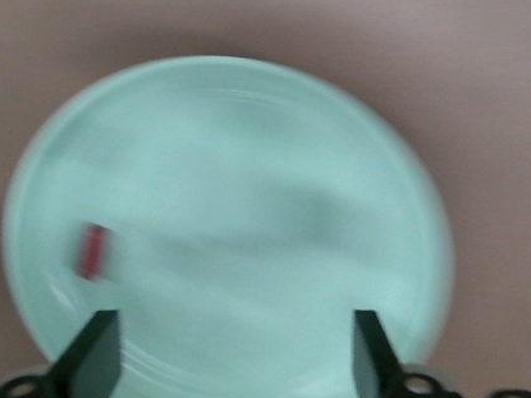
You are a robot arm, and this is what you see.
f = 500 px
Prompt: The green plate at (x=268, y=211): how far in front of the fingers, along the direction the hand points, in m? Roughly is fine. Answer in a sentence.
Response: Along where the gripper points, the separation between its tips and the green plate is 0.07 m.

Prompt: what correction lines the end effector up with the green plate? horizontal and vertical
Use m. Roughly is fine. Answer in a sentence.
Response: The planar move that aligns the end effector with the green plate is 0.01 m right and 0.02 m up.

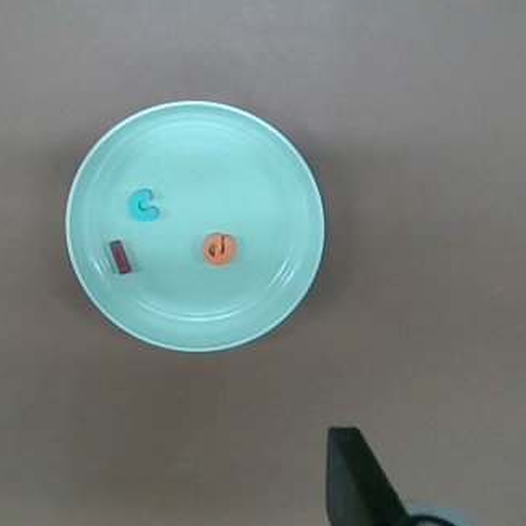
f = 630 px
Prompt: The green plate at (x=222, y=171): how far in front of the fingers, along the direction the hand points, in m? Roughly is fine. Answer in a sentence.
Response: Along where the gripper points, the separation between its tips and the green plate is 0.33 m.

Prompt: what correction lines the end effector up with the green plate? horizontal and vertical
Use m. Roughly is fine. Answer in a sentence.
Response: The planar move that aligns the end effector with the green plate is 0.04 m right and 0.06 m up.

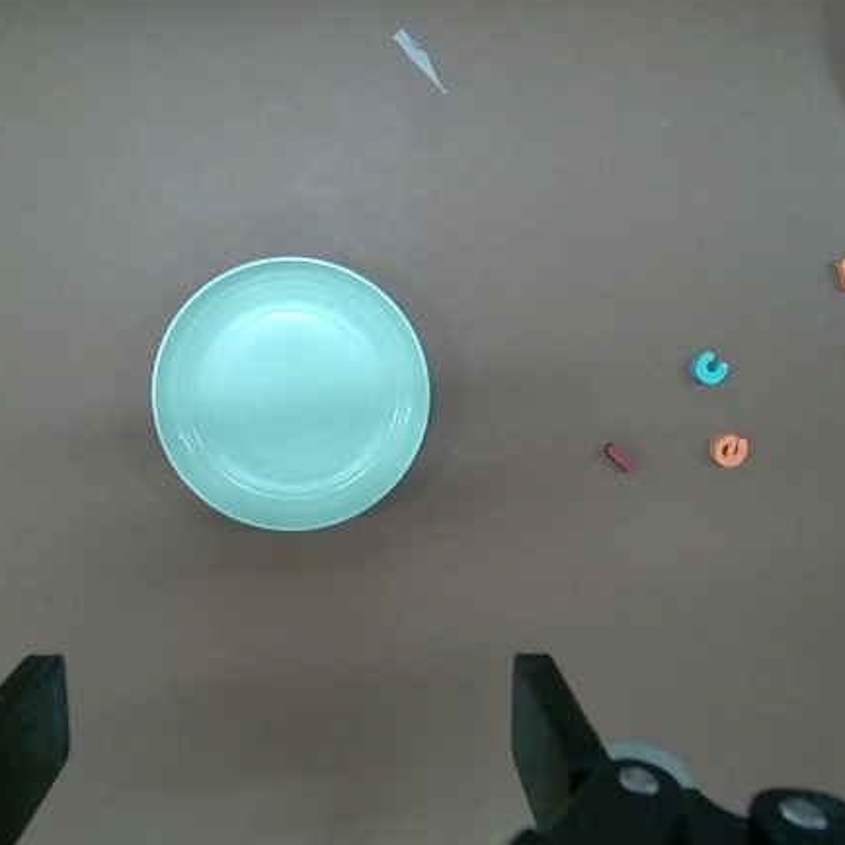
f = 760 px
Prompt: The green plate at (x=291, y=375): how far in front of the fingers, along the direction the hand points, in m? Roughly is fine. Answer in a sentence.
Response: Along where the gripper points, the separation between its tips and the green plate is 0.40 m.

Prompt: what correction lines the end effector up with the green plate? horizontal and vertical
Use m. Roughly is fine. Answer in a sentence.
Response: The planar move that aligns the end effector with the green plate is 0.03 m left and 0.03 m up.

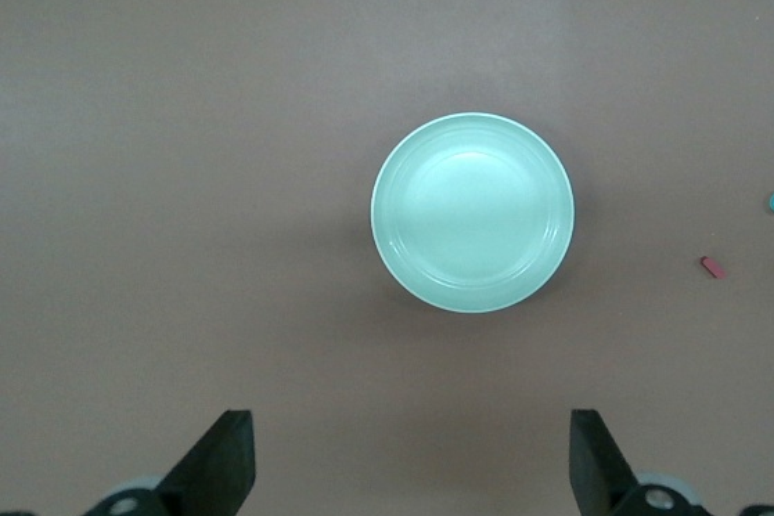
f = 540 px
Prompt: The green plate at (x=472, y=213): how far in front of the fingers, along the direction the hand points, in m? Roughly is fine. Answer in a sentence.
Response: Along where the gripper points, the separation between its tips and the green plate is 0.38 m.

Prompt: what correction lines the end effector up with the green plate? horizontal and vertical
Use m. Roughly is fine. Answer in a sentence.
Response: The planar move that aligns the end effector with the green plate is 0.04 m right and 0.03 m up.

